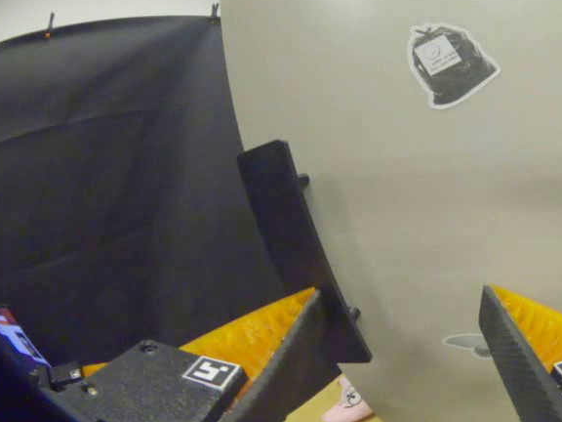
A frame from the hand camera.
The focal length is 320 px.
How far from the camera would you say the door near x=550, y=185 is? approximately 6.0 inches
how far apart pixel x=154, y=143 and pixel x=204, y=222 approximately 11.3 inches
how much behind pixel x=428, y=258 is pixel x=204, y=222 approximately 25.6 inches
Is distance camera to pixel x=134, y=172 smaller than 20 inches? no
